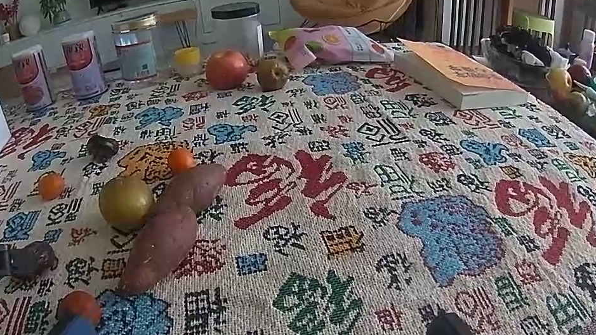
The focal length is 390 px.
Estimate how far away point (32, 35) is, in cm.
256.5
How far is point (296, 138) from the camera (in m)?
0.45
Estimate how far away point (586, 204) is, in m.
0.31
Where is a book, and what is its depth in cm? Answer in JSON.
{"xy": [461, 80], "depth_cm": 48.7}
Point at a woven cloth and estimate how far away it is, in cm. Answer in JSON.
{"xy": [370, 206], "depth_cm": 34.2}
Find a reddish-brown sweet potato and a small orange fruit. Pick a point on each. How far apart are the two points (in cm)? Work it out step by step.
Reddish-brown sweet potato: pixel (165, 241), depth ≈ 28.6 cm
Small orange fruit: pixel (52, 183), depth ≈ 39.8 cm
Difference in the image plane ≈ 17.0 cm
Depth difference = 39.8 - 28.6 = 11.2 cm
Distance = sqrt(difference in the image plane^2 + depth difference^2) = sqrt(17.0^2 + 11.2^2) = 20.4 cm
